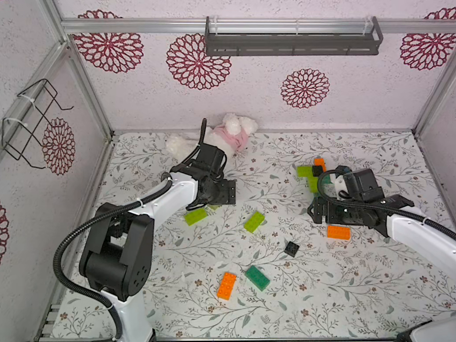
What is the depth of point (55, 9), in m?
0.893
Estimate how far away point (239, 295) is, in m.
0.857
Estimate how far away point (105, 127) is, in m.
1.232
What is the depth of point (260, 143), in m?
1.201
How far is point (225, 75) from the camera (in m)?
1.103
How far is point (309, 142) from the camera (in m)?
1.214
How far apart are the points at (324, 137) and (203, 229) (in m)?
0.570
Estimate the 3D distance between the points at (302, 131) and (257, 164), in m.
0.239
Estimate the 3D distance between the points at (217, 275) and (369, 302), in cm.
40.2
